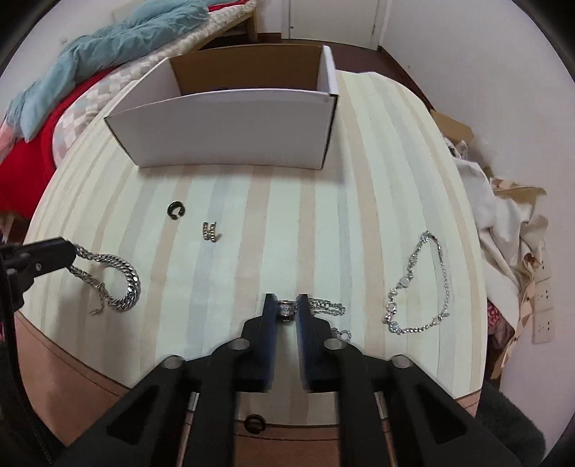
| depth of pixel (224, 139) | 5.8in |
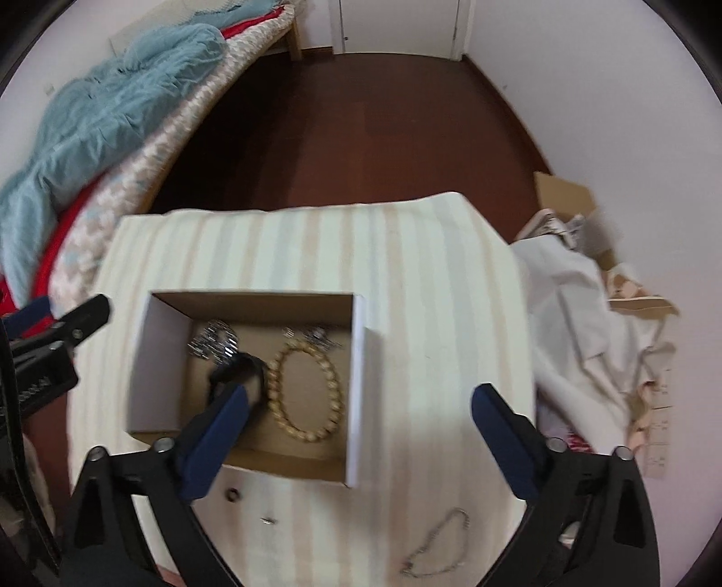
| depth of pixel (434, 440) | 8.1in |
